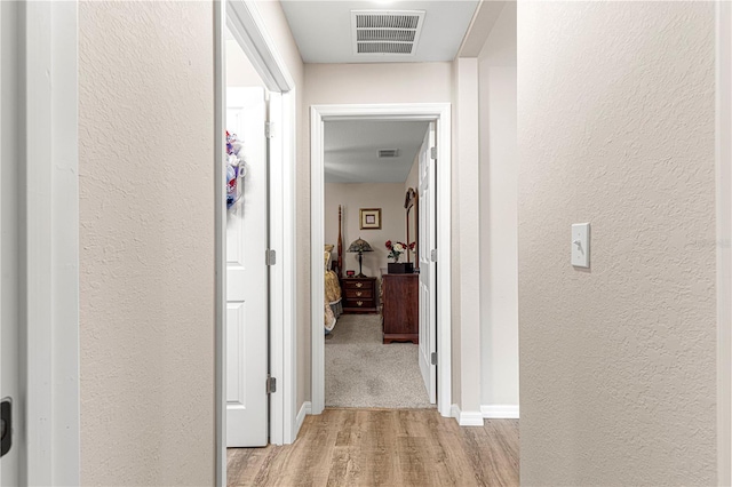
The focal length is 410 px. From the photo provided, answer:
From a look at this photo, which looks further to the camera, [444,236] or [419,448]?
[444,236]

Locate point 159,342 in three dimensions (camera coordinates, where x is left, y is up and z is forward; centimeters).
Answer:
(46, -22, 90)

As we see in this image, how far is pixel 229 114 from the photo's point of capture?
2195 millimetres

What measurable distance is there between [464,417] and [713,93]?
2292mm

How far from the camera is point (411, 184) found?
607 cm

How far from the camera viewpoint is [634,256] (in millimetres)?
774

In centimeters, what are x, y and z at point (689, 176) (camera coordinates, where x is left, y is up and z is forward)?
(-50, 10, 63)

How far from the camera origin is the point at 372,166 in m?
6.00

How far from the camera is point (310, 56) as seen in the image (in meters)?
2.60

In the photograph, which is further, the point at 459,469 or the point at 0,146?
the point at 459,469

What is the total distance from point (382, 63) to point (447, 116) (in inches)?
22.0

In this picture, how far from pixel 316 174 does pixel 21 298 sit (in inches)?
88.2

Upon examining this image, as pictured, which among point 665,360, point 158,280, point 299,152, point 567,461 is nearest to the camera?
point 665,360

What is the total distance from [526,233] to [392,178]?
576 centimetres

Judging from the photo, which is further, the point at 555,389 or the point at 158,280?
the point at 555,389

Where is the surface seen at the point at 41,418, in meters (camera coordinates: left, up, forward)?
(0.43, -0.23, 0.54)

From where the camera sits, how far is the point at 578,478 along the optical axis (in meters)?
1.00

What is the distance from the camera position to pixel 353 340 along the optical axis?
4.76 metres

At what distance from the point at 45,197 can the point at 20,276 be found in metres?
0.11

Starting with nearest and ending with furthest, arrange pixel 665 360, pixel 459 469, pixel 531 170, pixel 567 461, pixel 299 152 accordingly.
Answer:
pixel 665 360 < pixel 567 461 < pixel 531 170 < pixel 459 469 < pixel 299 152

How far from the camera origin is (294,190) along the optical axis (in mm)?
2322

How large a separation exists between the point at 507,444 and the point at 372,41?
8.04 feet

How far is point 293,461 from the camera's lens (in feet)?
6.77
